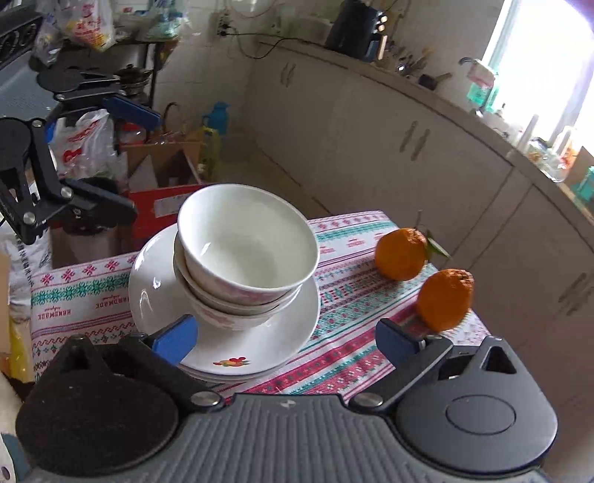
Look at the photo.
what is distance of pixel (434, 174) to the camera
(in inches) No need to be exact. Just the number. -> 35
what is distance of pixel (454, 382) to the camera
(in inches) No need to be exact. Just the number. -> 2
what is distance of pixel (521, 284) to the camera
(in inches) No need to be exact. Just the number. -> 28
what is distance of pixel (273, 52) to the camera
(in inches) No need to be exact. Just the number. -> 52
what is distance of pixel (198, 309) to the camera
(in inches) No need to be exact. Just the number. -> 8
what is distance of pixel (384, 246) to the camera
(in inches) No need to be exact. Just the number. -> 15
